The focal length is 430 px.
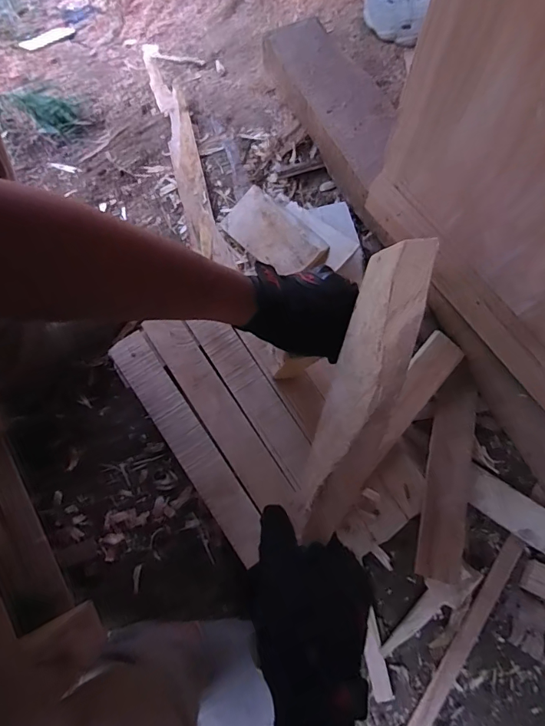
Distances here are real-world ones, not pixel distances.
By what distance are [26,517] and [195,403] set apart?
273 mm

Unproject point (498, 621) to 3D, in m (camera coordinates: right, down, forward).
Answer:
(0.308, 0.352, 0.592)

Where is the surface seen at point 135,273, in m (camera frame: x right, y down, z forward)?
(-0.101, -0.066, 0.321)

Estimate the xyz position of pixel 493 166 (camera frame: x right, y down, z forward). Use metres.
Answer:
(0.228, -0.202, 0.447)

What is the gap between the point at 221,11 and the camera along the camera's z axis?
105.3 cm

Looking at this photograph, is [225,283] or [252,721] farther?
[252,721]

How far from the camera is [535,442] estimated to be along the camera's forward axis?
60.9 cm

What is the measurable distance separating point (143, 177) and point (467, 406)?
2.251 ft

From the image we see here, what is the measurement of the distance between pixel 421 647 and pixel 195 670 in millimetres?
310

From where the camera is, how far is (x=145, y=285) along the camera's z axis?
334mm

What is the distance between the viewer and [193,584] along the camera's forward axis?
2.020 ft

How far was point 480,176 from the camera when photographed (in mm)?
470

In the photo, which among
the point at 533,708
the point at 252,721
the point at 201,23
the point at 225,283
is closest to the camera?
the point at 225,283

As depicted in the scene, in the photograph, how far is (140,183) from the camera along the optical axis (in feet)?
2.610

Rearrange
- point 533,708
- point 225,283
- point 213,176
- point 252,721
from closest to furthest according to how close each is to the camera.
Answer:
1. point 225,283
2. point 252,721
3. point 533,708
4. point 213,176

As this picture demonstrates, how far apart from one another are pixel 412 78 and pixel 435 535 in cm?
54.7

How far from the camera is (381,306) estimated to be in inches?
14.28

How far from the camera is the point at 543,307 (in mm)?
498

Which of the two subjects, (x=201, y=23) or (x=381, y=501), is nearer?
(x=381, y=501)

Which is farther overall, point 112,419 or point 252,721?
point 112,419

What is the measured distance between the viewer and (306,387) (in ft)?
1.997

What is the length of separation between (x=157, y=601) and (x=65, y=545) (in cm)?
15.0

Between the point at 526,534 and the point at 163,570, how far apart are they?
51.2 centimetres
